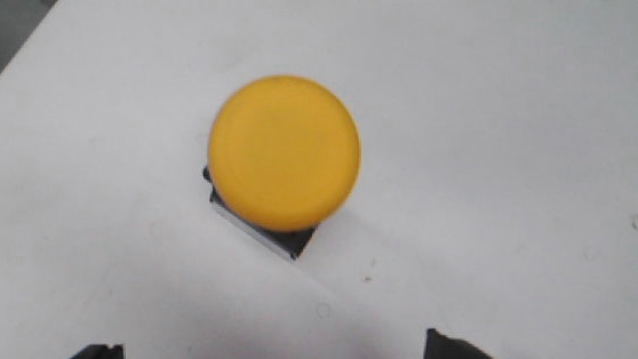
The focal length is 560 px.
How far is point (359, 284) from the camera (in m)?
0.212
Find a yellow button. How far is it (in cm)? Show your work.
Pixel: (284, 142)
Endpoints: (249, 222), (318, 85)
Size in pixels = sqrt((318 - 249)^2 + (222 - 85)^2) = 153 px
Actual size: about 3.9 cm
Depth = focal length * actual size / size in pixels = 560 * 3.9 / 153 = 14.3 cm
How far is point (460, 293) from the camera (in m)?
0.213
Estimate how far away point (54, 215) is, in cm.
20.9
